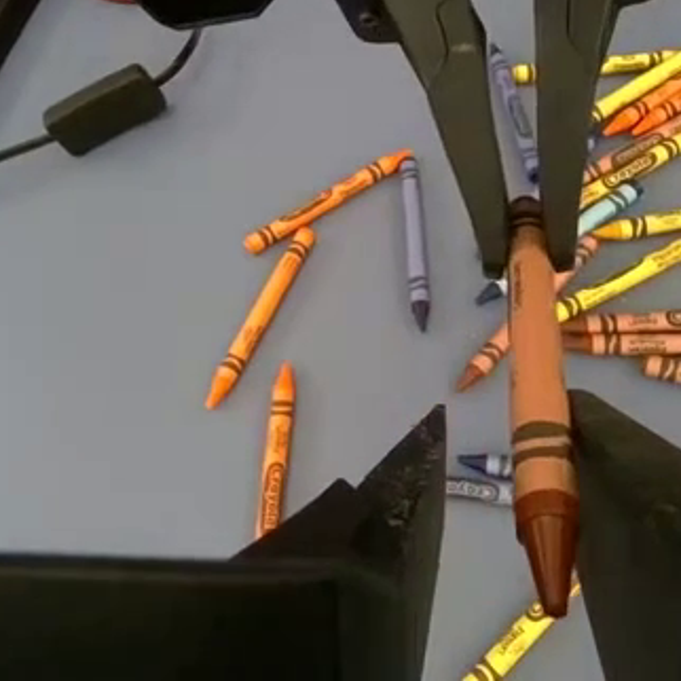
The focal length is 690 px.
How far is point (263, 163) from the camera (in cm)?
35.2
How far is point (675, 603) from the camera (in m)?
0.066
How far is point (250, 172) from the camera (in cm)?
35.0
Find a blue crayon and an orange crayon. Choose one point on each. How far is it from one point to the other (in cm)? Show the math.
Blue crayon: at (521, 123), depth ≈ 33.6 cm
Orange crayon: at (290, 265), depth ≈ 31.2 cm
Difference across the image ≈ 13.0 cm
Depth difference = 33.6 - 31.2 = 2.4 cm
Straight-line distance = √(difference across the image² + depth difference²) = √(13.0² + 2.4²) = 13.2 cm
